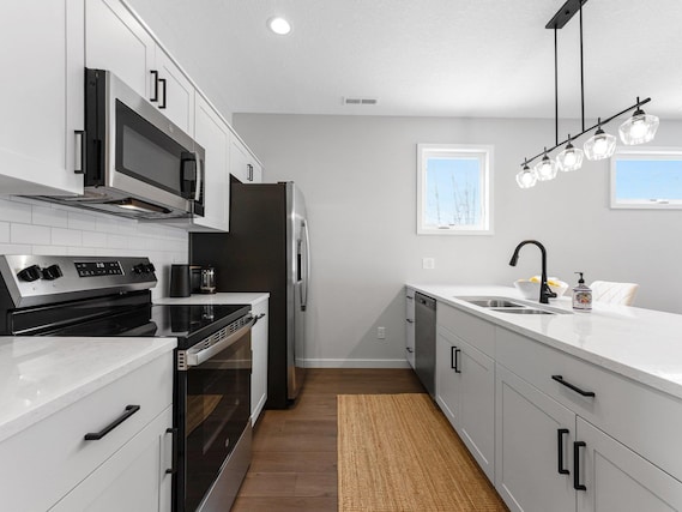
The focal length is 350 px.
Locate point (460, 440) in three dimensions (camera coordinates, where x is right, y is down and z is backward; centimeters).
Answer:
(75, 115, -215)

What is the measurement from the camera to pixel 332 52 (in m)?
2.51

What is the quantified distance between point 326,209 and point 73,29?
8.53 feet

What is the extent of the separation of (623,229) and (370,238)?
2649 millimetres

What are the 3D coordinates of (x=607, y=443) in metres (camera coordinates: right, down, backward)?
(0.70, 0.49, -0.91)

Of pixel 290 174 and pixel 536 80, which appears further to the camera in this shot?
pixel 290 174

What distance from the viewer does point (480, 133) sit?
12.0ft

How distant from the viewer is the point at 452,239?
3.63 metres

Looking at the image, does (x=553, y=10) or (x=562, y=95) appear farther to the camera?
(x=562, y=95)

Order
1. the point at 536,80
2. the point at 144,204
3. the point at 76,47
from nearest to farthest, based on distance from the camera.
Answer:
the point at 76,47 < the point at 144,204 < the point at 536,80

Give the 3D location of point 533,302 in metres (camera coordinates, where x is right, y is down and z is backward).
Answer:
(1.23, 0.30, -2.20)

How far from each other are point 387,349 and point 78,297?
2.79m

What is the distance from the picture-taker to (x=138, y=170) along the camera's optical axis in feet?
4.35

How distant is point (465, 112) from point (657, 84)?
1532 millimetres

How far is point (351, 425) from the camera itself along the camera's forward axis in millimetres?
2324

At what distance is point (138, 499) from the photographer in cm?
90

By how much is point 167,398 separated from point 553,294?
222 cm

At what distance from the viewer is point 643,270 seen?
3.59 metres

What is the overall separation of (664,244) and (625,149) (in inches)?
42.2

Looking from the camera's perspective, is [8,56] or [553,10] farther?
[553,10]

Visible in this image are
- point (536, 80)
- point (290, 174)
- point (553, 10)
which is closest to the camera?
point (553, 10)

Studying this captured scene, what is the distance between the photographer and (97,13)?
46.3 inches

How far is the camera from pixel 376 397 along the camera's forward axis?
9.18 feet
